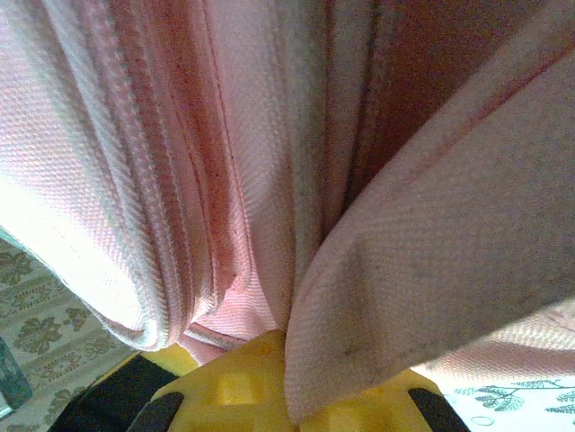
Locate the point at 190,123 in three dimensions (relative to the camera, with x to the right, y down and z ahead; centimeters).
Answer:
(-2.0, -1.8, 6.9)

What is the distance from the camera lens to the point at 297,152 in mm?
61

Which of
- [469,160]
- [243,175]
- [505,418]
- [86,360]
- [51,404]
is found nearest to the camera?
[469,160]

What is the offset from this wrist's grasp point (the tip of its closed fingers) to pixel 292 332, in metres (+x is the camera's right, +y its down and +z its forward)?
(-0.001, -0.013, -0.026)

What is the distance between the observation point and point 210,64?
0.206 ft

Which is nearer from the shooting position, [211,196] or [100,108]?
[100,108]

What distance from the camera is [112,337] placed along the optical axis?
26.87 inches

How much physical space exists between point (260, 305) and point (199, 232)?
0.092 ft

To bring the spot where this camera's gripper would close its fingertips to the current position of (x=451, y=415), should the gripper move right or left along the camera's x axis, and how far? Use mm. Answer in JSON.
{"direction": "right", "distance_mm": 24}

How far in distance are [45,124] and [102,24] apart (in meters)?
0.025

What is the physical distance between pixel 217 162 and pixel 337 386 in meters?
0.050

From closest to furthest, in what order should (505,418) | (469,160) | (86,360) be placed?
(469,160) < (505,418) < (86,360)

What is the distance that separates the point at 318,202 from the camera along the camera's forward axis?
6.7 centimetres

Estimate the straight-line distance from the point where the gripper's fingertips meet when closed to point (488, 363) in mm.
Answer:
55

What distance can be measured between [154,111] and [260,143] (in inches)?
0.77

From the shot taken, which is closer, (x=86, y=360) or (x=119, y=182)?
(x=119, y=182)

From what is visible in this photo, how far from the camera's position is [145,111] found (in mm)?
60

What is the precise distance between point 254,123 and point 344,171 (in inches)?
0.74

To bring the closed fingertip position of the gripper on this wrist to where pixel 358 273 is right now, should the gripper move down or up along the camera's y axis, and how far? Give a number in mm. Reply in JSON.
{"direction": "up", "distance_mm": 26}

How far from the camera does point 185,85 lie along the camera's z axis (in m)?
0.065

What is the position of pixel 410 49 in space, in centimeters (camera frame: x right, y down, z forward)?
(2.1, -2.9, 6.1)

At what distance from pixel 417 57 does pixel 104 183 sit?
0.204 feet

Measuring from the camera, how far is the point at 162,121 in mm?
63

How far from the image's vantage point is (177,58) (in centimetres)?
6.1

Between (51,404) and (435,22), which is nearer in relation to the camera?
(435,22)

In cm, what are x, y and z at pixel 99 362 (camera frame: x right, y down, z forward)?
(-36.0, 27.6, 65.4)

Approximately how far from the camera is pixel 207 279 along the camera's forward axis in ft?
0.287
